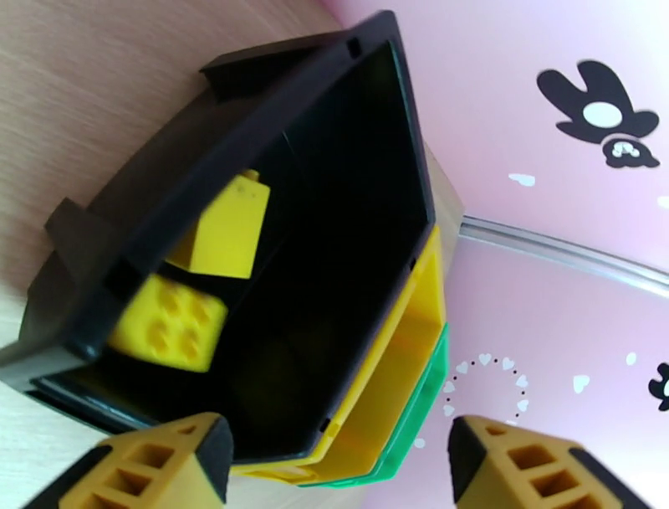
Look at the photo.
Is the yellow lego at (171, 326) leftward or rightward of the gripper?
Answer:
Left.
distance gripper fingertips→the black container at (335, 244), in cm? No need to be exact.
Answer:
About 12 cm.
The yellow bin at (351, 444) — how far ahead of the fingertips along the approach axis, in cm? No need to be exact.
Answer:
About 9 cm.
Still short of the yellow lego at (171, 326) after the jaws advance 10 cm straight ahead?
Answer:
No.
